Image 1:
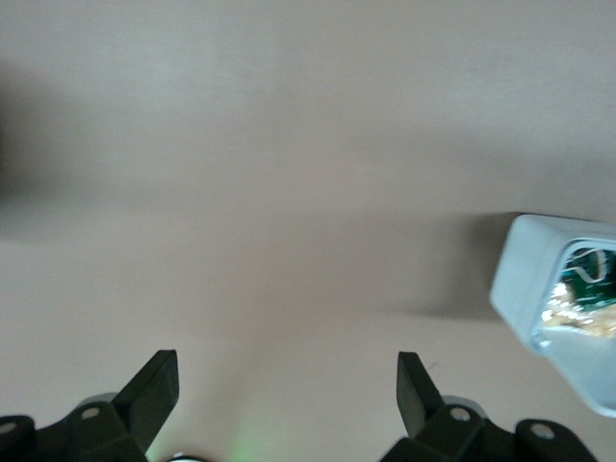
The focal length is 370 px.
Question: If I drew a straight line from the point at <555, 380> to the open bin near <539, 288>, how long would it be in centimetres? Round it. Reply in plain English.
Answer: Somewhere around 28 cm.

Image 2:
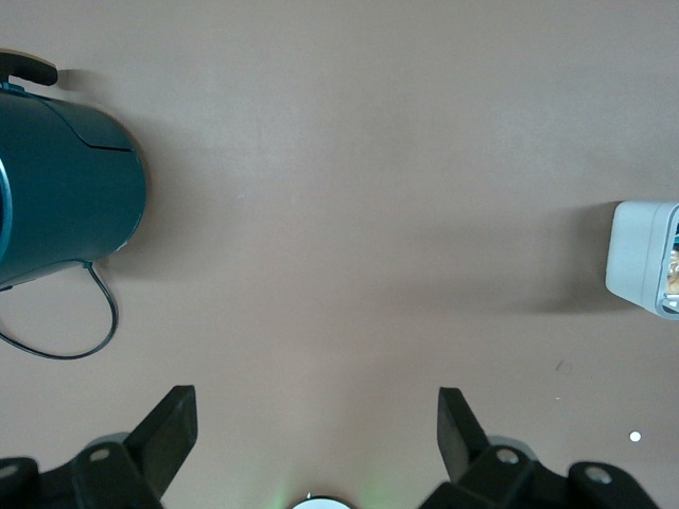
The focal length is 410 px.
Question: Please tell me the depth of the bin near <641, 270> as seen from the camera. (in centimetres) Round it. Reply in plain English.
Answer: It's about 54 cm away.

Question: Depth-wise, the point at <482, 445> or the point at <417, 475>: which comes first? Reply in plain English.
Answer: The point at <482, 445> is nearer the lens.

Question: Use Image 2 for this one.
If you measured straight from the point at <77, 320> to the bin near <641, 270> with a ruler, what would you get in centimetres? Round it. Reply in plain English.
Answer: Around 83 cm.

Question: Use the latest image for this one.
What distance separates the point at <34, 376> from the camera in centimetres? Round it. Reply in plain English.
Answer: About 68 cm.

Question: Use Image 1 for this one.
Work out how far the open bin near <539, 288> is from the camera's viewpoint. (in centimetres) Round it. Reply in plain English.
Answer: Roughly 42 cm.

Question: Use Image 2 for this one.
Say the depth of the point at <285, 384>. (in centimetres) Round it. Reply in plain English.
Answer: It's roughly 67 cm from the lens.

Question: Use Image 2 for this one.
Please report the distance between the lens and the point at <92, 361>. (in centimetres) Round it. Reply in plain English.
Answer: Somewhere near 67 cm.

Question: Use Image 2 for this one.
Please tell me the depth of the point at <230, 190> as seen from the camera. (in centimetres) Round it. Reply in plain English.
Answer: It's about 61 cm away.

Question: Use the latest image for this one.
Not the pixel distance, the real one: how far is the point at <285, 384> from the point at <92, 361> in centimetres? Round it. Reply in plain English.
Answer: My estimate is 32 cm.

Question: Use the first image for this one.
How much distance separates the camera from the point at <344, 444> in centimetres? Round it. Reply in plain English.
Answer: 65 cm from the camera.

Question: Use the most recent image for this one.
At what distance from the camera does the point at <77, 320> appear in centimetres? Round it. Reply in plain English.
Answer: Its depth is about 65 cm.

